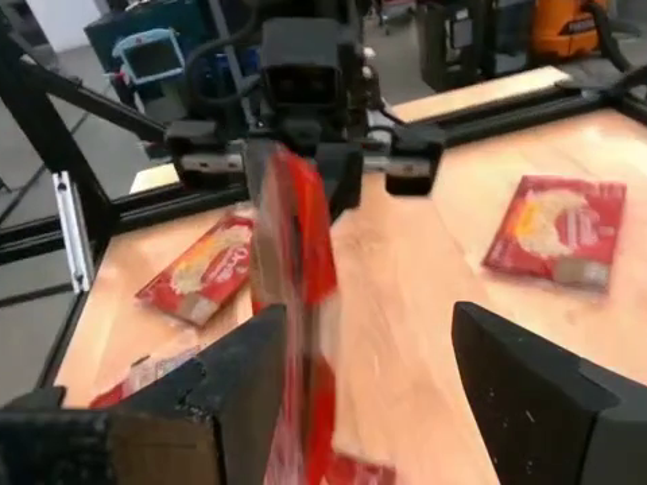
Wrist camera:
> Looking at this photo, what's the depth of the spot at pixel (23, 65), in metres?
About 0.460 metres.
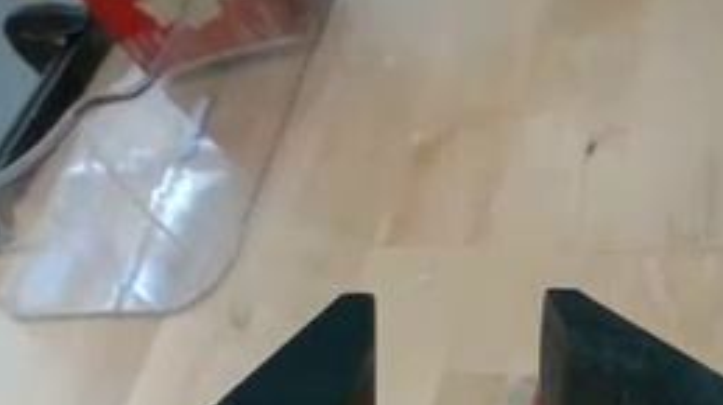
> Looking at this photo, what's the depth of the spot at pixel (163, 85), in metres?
About 0.498 metres.
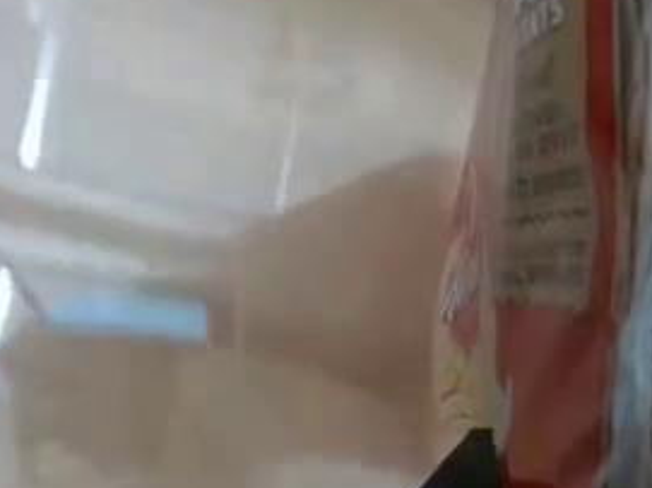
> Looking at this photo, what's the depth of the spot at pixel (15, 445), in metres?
About 0.196 metres.
